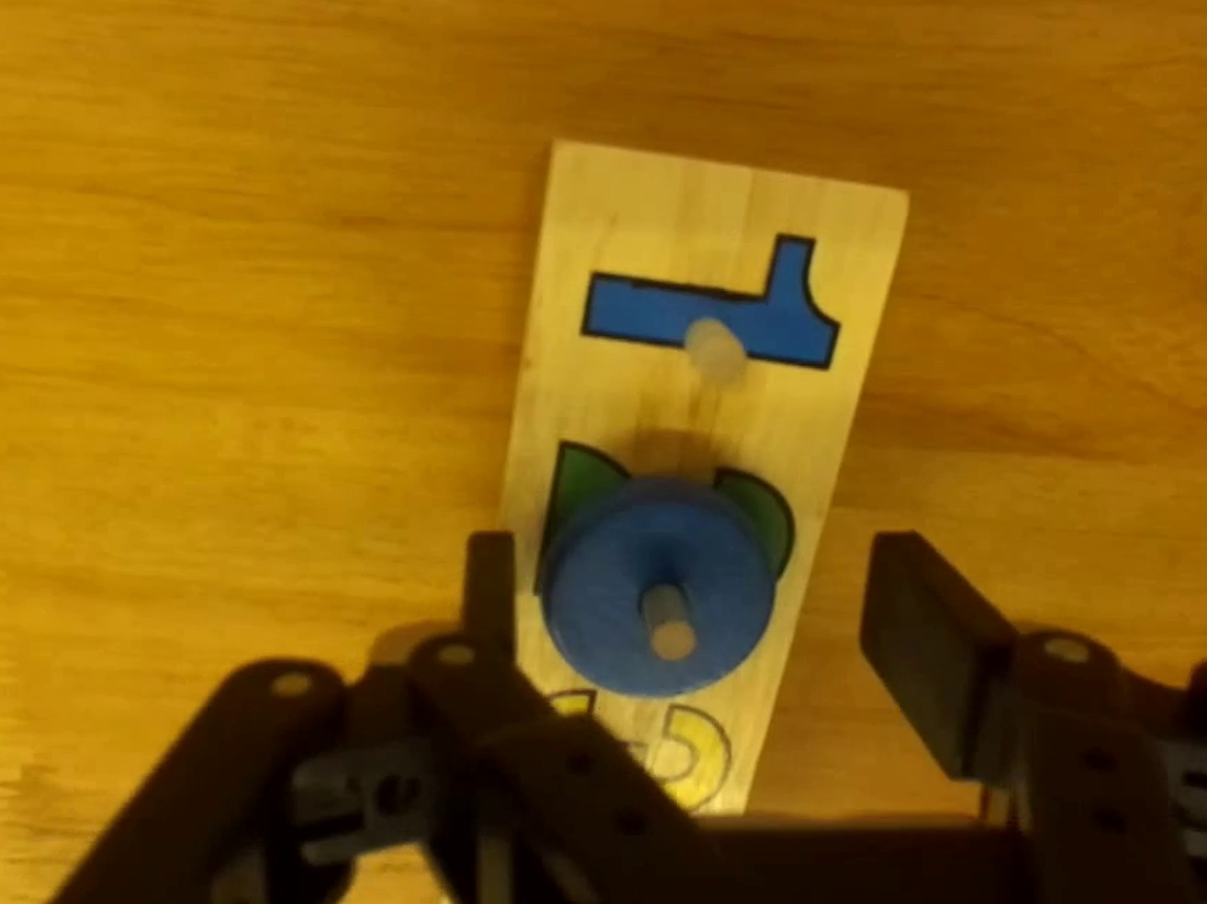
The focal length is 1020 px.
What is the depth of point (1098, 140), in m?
0.158
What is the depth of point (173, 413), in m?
0.173
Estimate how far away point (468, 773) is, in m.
0.103
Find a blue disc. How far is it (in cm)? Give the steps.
Pixel: (660, 533)
Endpoints: (557, 648), (753, 534)
Apparent size = sqrt((753 - 557)**2 + (648 - 534)**2) = 227 px
True size ~ 3.7 cm
Depth = focal length * true size / apparent size = 1020 * 3.7 / 227 = 16.6 cm
